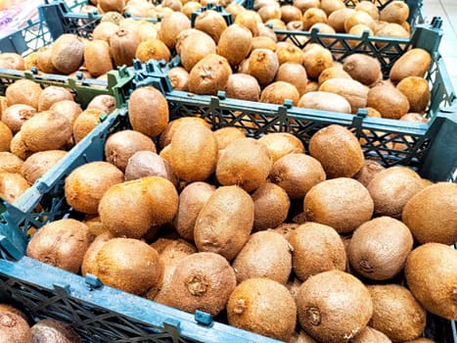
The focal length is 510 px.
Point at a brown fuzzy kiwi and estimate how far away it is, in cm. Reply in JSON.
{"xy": [201, 283], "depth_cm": 37.7}
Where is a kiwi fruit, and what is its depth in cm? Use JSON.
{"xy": [225, 221], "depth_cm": 40.6}
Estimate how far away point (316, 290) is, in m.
0.38
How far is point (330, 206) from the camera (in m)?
0.44
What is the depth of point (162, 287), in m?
0.42
